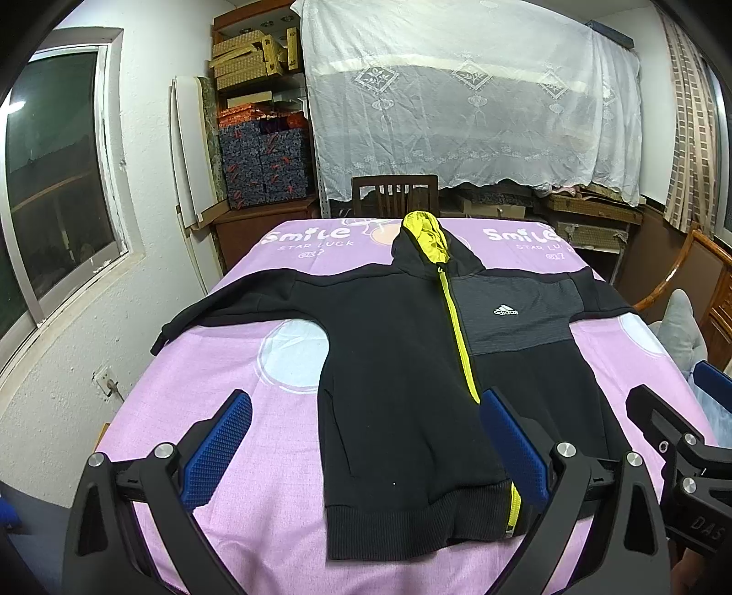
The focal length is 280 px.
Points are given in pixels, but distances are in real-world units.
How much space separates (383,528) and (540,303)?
41.2cm

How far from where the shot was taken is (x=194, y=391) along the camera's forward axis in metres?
0.322

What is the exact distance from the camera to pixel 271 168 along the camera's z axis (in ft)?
4.374

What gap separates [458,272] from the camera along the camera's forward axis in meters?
0.506

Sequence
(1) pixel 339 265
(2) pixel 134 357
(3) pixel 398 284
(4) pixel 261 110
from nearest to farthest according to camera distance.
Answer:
1. (3) pixel 398 284
2. (1) pixel 339 265
3. (2) pixel 134 357
4. (4) pixel 261 110

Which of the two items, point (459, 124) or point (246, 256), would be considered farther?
point (459, 124)

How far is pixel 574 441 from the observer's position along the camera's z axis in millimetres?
221

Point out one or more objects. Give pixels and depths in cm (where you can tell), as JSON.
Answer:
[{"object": "window", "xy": [50, 174]}, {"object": "purple sheet", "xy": [224, 391]}, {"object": "wooden chair", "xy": [394, 195], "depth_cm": 109.9}, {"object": "black zip hoodie", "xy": [403, 366], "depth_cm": 32.9}]

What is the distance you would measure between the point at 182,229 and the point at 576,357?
157.9 cm

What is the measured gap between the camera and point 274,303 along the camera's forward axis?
452mm

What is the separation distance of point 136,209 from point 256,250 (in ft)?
2.600

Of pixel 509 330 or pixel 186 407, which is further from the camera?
pixel 509 330

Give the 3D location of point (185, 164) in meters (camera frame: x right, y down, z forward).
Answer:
(-0.906, -0.733, 1.035)

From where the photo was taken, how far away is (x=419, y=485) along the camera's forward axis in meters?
0.215

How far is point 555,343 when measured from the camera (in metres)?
0.335

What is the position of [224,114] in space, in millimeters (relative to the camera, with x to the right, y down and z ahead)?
(-817, -1124, 1154)

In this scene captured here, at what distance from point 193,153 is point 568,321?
1639mm

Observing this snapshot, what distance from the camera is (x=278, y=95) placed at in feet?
4.379
